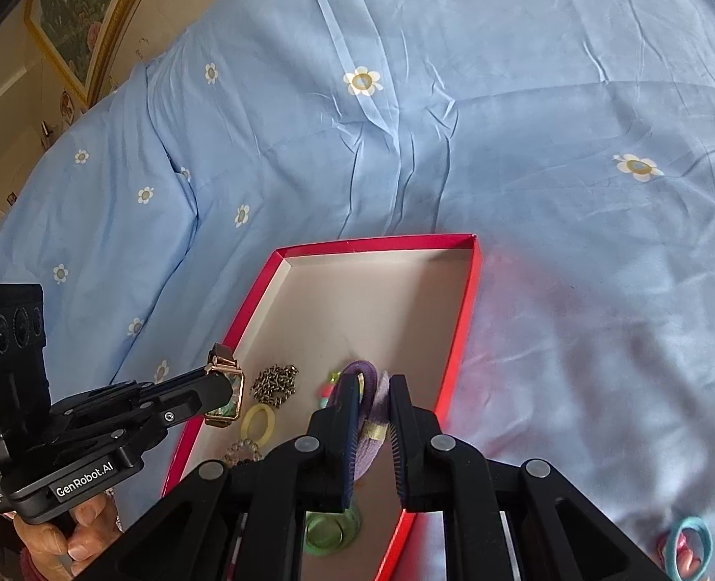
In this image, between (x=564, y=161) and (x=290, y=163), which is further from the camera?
(x=290, y=163)

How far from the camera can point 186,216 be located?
0.659 metres

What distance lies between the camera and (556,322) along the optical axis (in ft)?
0.543

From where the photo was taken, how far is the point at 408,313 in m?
0.229

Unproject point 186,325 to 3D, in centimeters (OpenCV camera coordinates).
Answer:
(-27.0, 5.3, 44.2)

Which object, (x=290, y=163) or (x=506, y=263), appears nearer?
(x=506, y=263)

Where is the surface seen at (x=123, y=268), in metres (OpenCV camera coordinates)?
(-0.542, -0.056, 0.576)

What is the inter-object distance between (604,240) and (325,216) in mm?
330

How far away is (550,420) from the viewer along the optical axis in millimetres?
137

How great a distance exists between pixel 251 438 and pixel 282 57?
480 millimetres

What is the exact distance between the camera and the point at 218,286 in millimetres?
443

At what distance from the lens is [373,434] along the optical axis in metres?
0.109

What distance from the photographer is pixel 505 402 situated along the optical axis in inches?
6.27

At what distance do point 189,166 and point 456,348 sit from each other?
0.724 meters

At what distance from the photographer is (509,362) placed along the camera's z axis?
172 mm

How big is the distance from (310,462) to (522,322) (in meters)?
0.163

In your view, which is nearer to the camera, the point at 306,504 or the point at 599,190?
the point at 306,504
